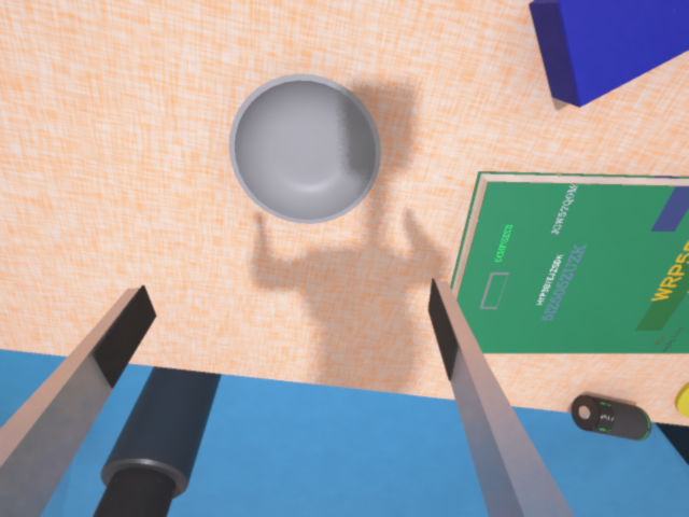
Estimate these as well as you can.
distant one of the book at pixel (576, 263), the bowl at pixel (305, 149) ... the book
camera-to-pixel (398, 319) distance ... 305 millimeters
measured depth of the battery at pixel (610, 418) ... 344 millimeters
